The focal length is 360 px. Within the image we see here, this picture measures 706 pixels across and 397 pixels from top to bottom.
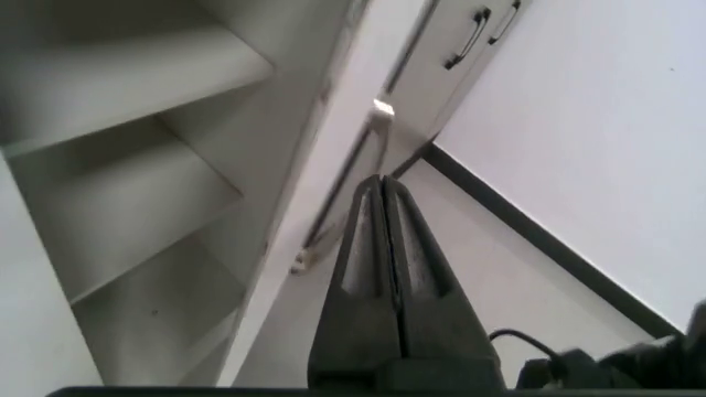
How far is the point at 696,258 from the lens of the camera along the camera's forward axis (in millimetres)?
907
